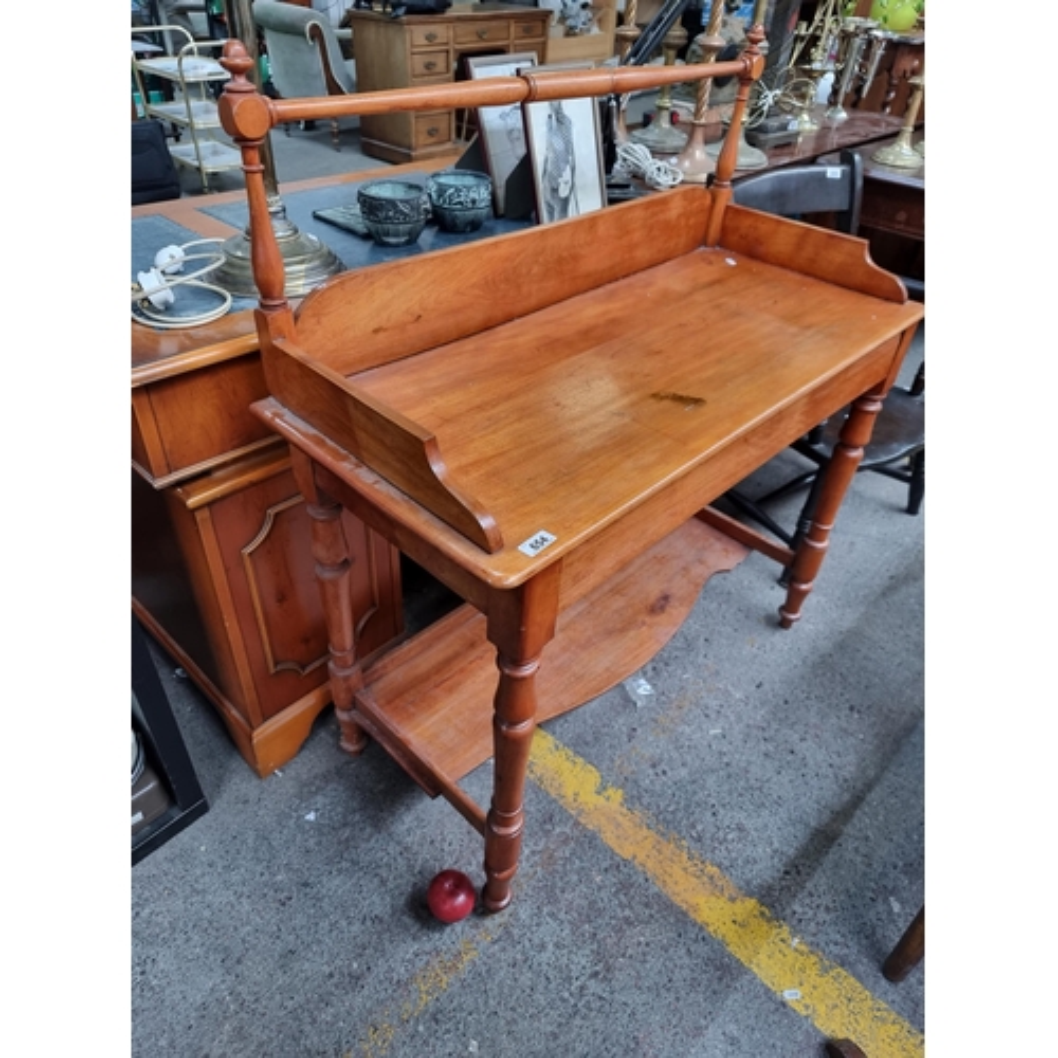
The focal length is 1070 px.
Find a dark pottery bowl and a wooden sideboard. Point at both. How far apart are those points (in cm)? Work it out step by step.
Dark pottery bowl: pixel (394, 210), depth ≈ 177.8 cm
Wooden sideboard: pixel (233, 525), depth ≈ 171.2 cm
Offset across the image ≈ 58.1 cm
Depth offset = 177.8 − 171.2 = 6.6 cm
Straight-line distance = √(offset across the image² + depth offset²) = √(58.1² + 6.6²) = 58.5 cm
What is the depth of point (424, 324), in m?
1.63
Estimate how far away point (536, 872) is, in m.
1.88
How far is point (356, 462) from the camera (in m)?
1.42
